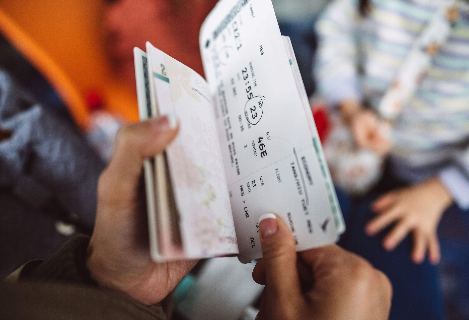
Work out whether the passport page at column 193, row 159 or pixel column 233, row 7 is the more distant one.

Pixel column 233, row 7.

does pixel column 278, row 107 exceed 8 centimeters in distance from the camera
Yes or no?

Yes.

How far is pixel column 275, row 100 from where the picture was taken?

About 16 centimeters.

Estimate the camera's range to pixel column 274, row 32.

About 16 centimeters.

